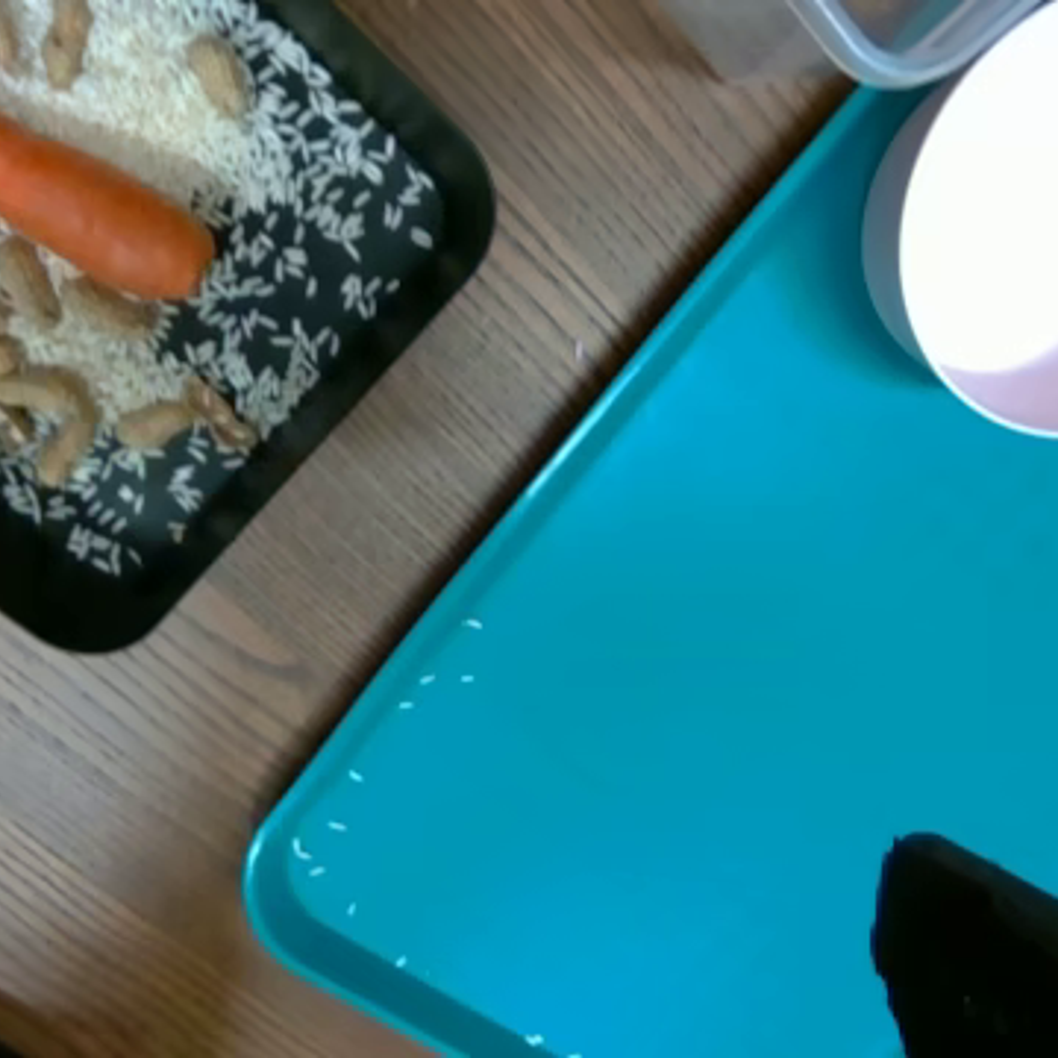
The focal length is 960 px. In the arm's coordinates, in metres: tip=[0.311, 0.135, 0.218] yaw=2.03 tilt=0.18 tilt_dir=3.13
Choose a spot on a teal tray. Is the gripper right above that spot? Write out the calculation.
Teal tray: at (830, 621)
Spot straight below the gripper: (367, 434)
Error right in the picture ≈ 0.163 m
Error up in the picture ≈ -0.067 m
Picture right, in the arm's axes = (cos(yaw), sin(yaw)) = (cos(2.03), sin(2.03)) = (-0.443, 0.896)
Picture up, in the arm's axes = (-sin(yaw), cos(yaw)) = (-0.896, -0.443)
Move = error right × picture right + error up × picture up = 0.163 × (-0.443, 0.896) + (-0.067) × (-0.896, -0.443) = (-0.012, 0.176) m
Target = tip + move = (0.311, 0.135) + (-0.012, 0.176) = (0.299, 0.311) m
Length of the move = √((-0.012)² + 0.176²) = 0.176 m
Lined up (within 0.02 m)? 0.176 ≥ 0.02, so no
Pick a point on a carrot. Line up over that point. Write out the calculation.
Carrot: at (80, 207)
Spot straight below the gripper: (367, 434)
Error right in the picture ≈ -0.077 m
Error up in the picture ≈ 0.069 m
Picture right, in the arm's axes = (cos(yaw), sin(yaw)) = (cos(2.03), sin(2.03)) = (-0.443, 0.896)
Picture up, in the arm's axes = (-sin(yaw), cos(yaw)) = (-0.896, -0.443)
Move = error right × picture right + error up × picture up = -0.077 × (-0.443, 0.896) + 0.069 × (-0.896, -0.443) = (-0.028, -0.100) m
Target = tip + move = (0.311, 0.135) + (-0.028, -0.100) = (0.283, 0.035) m
Length of the move = √((-0.028)² + (-0.100)²) = 0.104 m
Lined up to begin with (within 0.02 m)? 0.104 ≥ 0.02, so no
